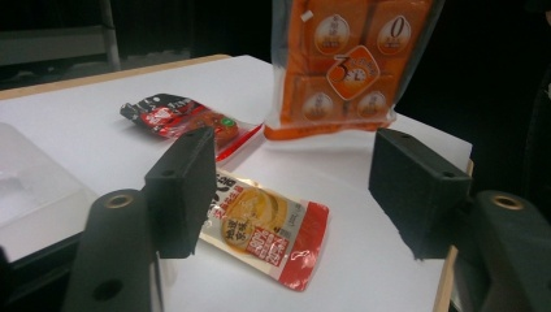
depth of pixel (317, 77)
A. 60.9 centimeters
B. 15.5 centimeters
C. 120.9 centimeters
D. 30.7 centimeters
D. 30.7 centimeters
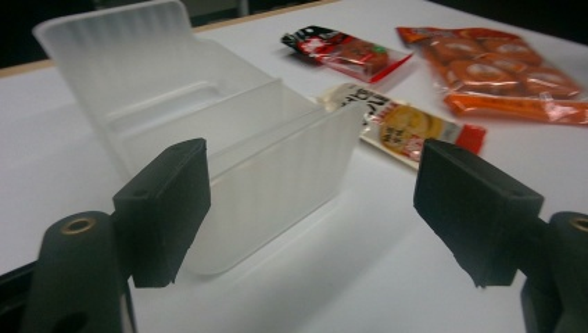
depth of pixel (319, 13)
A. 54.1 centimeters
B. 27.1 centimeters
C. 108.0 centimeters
A. 54.1 centimeters
